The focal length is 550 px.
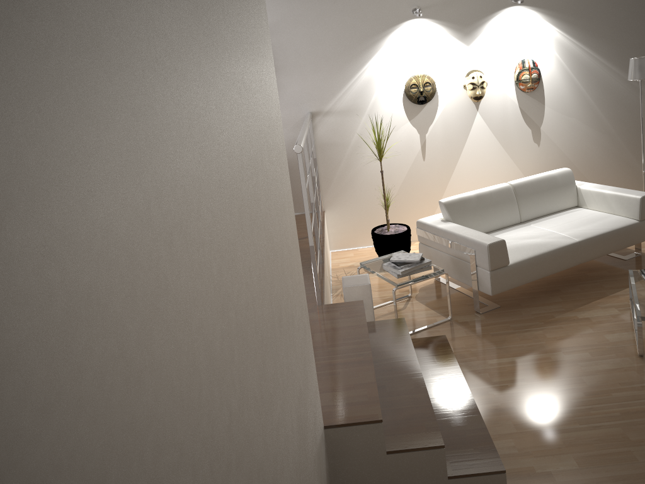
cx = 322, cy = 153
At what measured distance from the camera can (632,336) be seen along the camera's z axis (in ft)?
11.6

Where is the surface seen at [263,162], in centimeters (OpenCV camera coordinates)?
(-16, 2, 146)

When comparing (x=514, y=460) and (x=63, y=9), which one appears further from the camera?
(x=514, y=460)

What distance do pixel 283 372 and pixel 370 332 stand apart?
7.08 ft

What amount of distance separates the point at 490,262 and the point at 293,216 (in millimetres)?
2241

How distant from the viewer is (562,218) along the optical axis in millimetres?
4757

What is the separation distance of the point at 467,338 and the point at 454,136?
7.87ft

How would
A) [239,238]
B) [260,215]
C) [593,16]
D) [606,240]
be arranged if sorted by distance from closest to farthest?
1. [239,238]
2. [260,215]
3. [606,240]
4. [593,16]

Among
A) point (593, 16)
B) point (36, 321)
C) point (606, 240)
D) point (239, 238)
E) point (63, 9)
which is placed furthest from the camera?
point (593, 16)

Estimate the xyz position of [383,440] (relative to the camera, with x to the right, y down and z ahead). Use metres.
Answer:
(0.26, 1.22, 2.35)

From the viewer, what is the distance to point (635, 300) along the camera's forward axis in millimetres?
3482

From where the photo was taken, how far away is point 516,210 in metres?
4.77

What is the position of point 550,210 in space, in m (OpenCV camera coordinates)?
(2.04, 0.51, 4.92)

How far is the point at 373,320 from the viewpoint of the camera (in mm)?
3736

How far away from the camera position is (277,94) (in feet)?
6.84

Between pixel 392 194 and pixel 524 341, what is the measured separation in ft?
7.71

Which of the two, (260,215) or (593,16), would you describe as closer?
(260,215)

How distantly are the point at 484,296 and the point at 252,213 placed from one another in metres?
3.63

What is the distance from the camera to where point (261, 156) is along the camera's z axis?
144 centimetres

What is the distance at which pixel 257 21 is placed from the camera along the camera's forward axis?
1.73 meters

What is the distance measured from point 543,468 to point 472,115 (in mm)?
3628

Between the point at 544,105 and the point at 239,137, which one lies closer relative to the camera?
the point at 239,137

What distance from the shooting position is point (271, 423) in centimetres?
110
